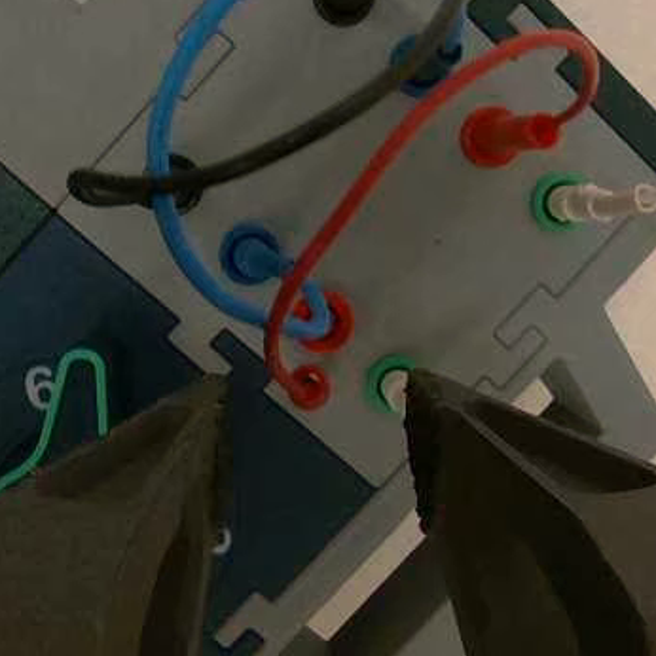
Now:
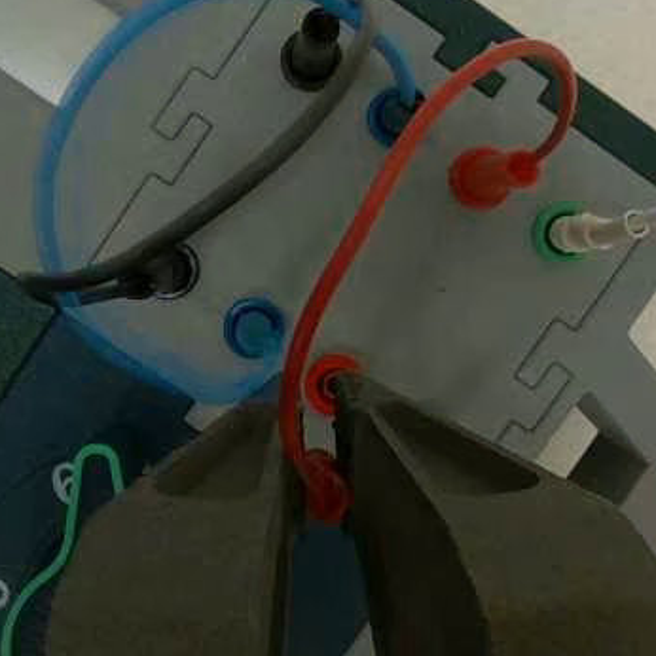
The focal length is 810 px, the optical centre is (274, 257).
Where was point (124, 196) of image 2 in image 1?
[135, 104]
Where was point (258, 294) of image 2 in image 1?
[259, 222]
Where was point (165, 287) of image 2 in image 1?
[170, 203]
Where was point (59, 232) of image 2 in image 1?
[67, 132]
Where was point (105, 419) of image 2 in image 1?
[89, 328]
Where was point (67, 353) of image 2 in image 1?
[56, 256]
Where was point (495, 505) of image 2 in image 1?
on the gripper
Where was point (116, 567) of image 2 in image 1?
on the gripper
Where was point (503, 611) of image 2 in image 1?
on the gripper
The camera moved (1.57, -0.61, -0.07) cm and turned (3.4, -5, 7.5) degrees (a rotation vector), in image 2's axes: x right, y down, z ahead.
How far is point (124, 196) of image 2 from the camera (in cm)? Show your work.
Match in image 1: (135, 104)
Lens distortion: small
With the camera's turn undone = (135, 104) rotated by (-3.4, 5, -7.5) degrees = (192, 169)
Shift in x = 192 - 124 = 68 px
Pixels from centre = 192 - 274 = -82 px
Depth = (focal length * move right - pixels from centre * move ahead) / shift = (810 * 1.57 - (-82) * (-0.07)) / 68 = (1271.7 - 5.74) / 68 = 1265.96 / 68 = 18.6 cm
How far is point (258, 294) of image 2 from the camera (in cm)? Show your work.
Match in image 1: (259, 222)
Lens distortion: small
With the camera's turn undone = (259, 222) rotated by (-3.4, 5, -7.5) degrees = (328, 268)
Shift in x = 328 - 258 = 70 px
Pixels from centre = 328 - 274 = 54 px
Depth = (focal length * move right - pixels from centre * move ahead) / shift = (810 * 1.57 - 54 * (-0.07)) / 70 = (1271.7 - (-3.78)) / 70 = 1275.48 / 70 = 18.2 cm
